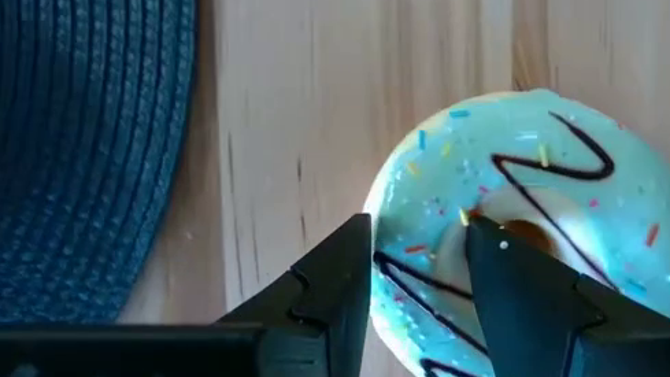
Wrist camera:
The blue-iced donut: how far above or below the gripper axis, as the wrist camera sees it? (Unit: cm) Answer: up 2.2 cm
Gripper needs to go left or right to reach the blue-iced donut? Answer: right
